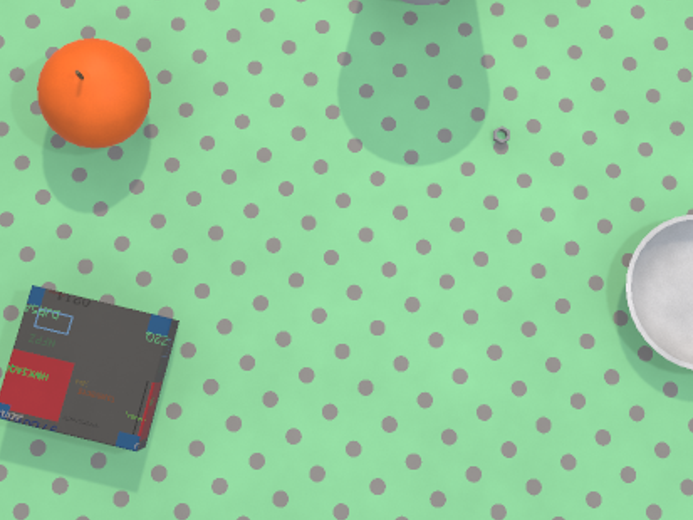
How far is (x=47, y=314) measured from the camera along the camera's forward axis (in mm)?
504

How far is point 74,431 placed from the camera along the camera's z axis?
0.497 m

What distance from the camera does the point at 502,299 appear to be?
1.783ft

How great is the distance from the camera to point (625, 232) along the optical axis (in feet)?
1.807

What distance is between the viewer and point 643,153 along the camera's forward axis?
1.828 feet

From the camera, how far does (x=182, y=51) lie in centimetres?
55.4

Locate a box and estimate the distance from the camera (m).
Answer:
(86, 369), 0.501 m

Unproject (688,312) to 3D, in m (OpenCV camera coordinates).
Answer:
(0.209, 0.032, 0.542)

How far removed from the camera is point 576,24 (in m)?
0.565

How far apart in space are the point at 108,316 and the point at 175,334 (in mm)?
44

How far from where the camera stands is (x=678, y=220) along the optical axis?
532mm

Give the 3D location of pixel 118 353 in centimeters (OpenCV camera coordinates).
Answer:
(-12.9, 5.2, 50.3)
